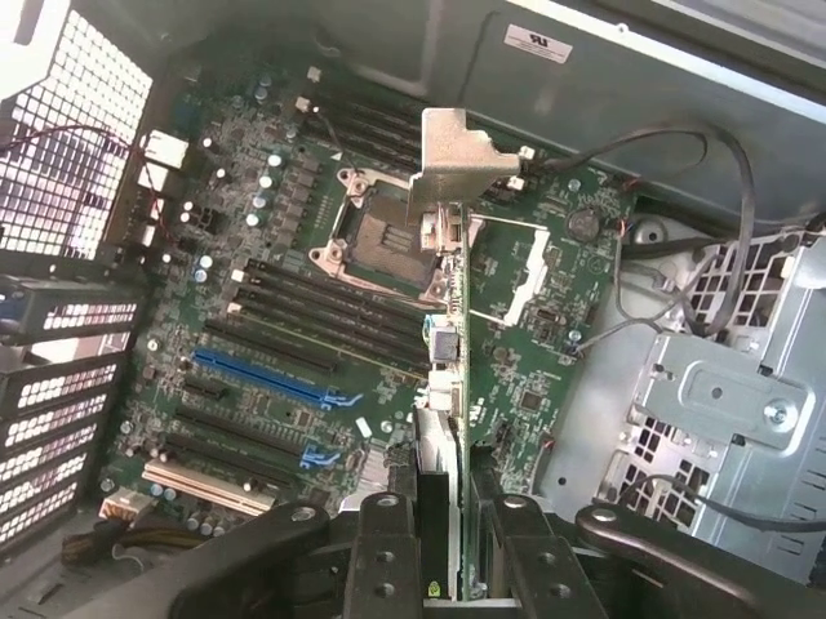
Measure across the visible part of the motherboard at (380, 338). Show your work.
Physical size ≈ 29.6 cm
Edge pixels: (143, 256), (564, 402)
Size in the image = √((564 − 143)² + (402 − 256)²) = 446 px
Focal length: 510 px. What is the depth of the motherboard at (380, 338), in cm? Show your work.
Depth = focal length × physical size ÷ size in the image = 510 × 29.6 ÷ 446 = 33.8 cm
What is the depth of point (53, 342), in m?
0.25
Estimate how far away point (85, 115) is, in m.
0.25
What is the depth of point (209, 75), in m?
0.33
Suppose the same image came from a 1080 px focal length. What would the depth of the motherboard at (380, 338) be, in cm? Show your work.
Depth = focal length × physical size ÷ size in the image = 1080 × 29.6 ÷ 446 = 71.7 cm
